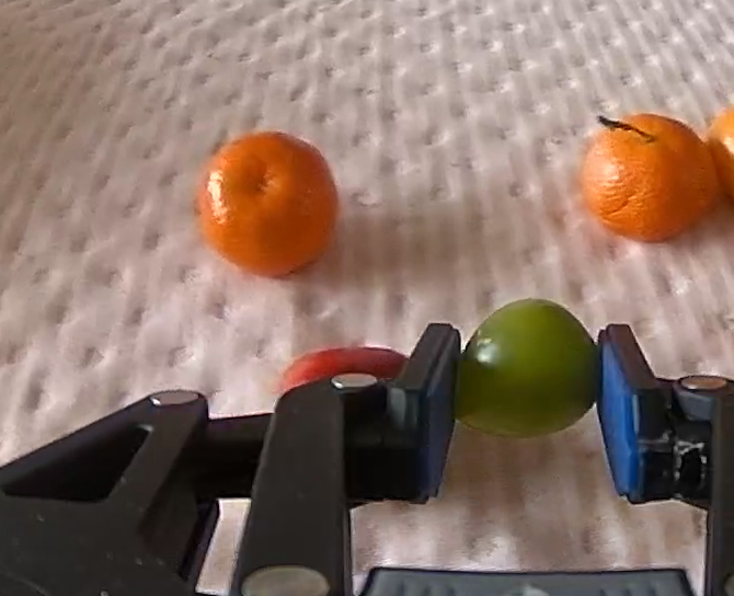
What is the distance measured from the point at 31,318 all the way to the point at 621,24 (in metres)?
0.257

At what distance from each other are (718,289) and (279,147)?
0.129 meters

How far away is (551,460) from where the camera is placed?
0.612ft

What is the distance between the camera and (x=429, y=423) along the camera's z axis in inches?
4.77

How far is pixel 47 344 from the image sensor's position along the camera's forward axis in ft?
0.733

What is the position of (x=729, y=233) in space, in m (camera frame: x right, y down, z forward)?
(0.109, -0.018, 0.230)

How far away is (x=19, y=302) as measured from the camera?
0.234 meters

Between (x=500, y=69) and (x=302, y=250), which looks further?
(x=500, y=69)

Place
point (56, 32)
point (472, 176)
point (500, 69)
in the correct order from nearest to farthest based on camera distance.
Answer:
point (472, 176) < point (500, 69) < point (56, 32)

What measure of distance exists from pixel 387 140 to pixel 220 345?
3.90 inches

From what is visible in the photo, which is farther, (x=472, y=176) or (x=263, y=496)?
(x=472, y=176)

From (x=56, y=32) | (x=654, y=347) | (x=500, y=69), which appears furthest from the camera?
(x=56, y=32)

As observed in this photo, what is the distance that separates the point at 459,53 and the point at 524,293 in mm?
130

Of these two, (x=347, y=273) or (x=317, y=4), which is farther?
(x=317, y=4)

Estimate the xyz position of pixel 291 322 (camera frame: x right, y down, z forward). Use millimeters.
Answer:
(-21, 7, 223)

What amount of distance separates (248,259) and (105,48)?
168 millimetres

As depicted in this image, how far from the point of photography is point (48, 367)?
0.218m

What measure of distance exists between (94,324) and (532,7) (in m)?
0.229

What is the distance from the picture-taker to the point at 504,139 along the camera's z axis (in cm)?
27.2

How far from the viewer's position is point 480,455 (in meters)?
0.190

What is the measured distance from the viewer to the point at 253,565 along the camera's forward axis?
2.74 inches

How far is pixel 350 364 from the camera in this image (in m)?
0.174

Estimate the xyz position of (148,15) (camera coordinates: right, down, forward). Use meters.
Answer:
(-0.104, -0.124, 0.352)
